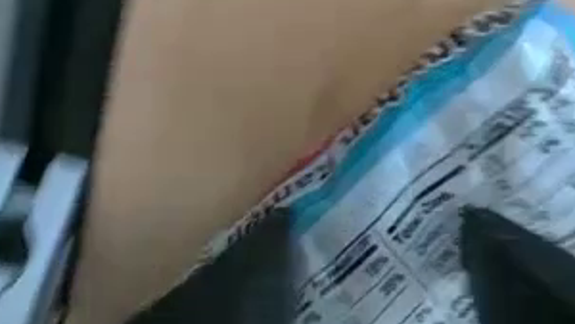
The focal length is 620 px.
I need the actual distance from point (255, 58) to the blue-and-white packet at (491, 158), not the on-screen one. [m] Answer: approx. 0.045 m
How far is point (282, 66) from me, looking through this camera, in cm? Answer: approx. 10.9 cm
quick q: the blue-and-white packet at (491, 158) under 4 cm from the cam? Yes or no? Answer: no
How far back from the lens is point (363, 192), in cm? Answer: approx. 8.9 cm
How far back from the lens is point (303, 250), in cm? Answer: approx. 9.2 cm
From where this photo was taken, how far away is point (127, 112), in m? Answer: approx. 0.110 m
